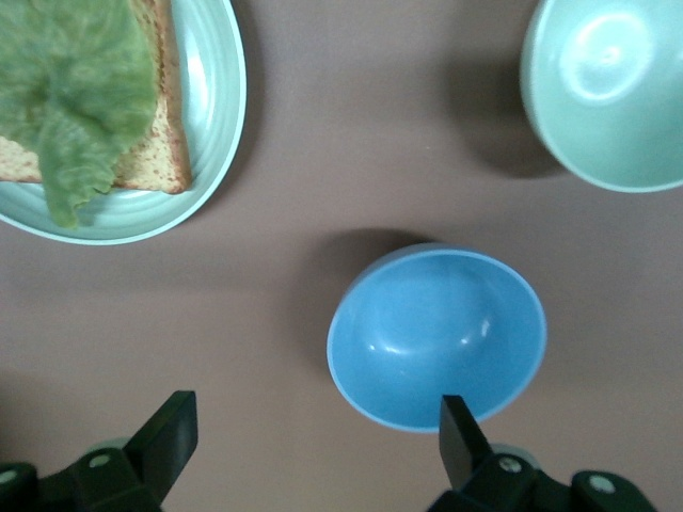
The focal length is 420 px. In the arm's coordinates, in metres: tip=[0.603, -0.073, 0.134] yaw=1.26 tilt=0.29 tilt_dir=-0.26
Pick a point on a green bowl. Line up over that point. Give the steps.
Green bowl: at (601, 61)
Where the gripper would land: (327, 275)
Offset right in the picture ≈ 0.162 m
Offset up in the picture ≈ 0.136 m
Picture right, in the arm's axes = (cos(yaw), sin(yaw)) = (cos(1.26), sin(1.26)) = (0.306, 0.952)
Picture up, in the arm's axes = (-sin(yaw), cos(yaw)) = (-0.952, 0.306)
Move = offset right × picture right + offset up × picture up = 0.162 × (0.306, 0.952) + 0.136 × (-0.952, 0.306) = (-0.080, 0.196) m
Goal = tip + move = (0.603, -0.073) + (-0.080, 0.196) = (0.523, 0.123) m
Distance to move = √((-0.080)² + 0.196²) = 0.212 m
Lined up before moving (within 0.02 m)? 0.212 ≥ 0.02, so no
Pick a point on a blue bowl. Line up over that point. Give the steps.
Blue bowl: at (438, 320)
Where the gripper would land: (327, 275)
Offset right in the picture ≈ 0.081 m
Offset up in the picture ≈ -0.037 m
Picture right, in the arm's axes = (cos(yaw), sin(yaw)) = (cos(1.26), sin(1.26)) = (0.306, 0.952)
Picture up, in the arm's axes = (-sin(yaw), cos(yaw)) = (-0.952, 0.306)
Move = offset right × picture right + offset up × picture up = 0.081 × (0.306, 0.952) + (-0.037) × (-0.952, 0.306) = (0.060, 0.066) m
Goal = tip + move = (0.603, -0.073) + (0.060, 0.066) = (0.663, -0.007) m
Distance to move = √(0.060² + 0.066²) = 0.089 m
Lined up before moving (within 0.02 m)? 0.089 ≥ 0.02, so no
